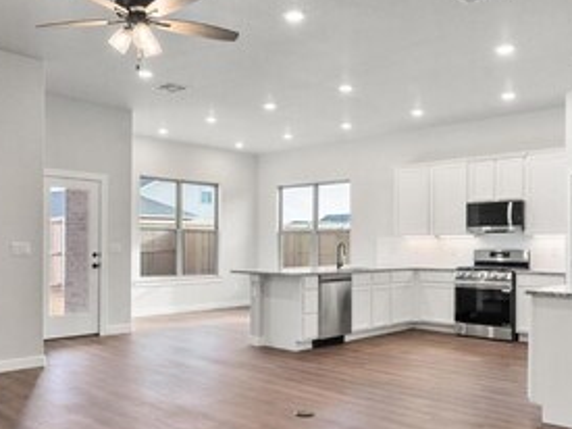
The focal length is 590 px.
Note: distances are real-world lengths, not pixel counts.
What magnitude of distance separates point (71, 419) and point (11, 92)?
326 centimetres

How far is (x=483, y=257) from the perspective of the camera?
27.3 ft

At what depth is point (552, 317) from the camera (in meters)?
4.04

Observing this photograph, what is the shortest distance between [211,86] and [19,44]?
2113 mm

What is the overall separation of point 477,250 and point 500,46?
3671 millimetres

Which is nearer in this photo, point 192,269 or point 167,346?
point 167,346

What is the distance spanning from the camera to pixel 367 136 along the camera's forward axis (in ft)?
32.2

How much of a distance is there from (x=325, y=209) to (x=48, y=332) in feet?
17.5

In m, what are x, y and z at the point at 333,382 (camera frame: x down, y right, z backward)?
(1.52, 0.43, -5.22)

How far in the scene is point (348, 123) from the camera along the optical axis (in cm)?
888

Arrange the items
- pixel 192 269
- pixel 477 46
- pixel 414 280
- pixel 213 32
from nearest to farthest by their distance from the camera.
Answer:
pixel 213 32 < pixel 477 46 < pixel 414 280 < pixel 192 269

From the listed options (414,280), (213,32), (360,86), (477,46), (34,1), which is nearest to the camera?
(213,32)

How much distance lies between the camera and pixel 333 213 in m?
10.6

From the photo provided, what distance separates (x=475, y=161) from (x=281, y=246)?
14.3 feet

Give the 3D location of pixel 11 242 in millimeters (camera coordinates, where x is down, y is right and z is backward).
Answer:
(279, -2638, -5548)

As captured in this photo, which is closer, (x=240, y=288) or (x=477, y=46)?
(x=477, y=46)

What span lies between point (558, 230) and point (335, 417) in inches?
183

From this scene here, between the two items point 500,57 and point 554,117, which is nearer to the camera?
point 500,57

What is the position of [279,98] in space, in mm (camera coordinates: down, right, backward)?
(-1418, -83, -7387)

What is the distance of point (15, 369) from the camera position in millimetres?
5489

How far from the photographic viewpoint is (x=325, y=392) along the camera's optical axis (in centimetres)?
484

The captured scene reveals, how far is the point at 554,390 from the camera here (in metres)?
3.99

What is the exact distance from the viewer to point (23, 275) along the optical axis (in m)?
5.63
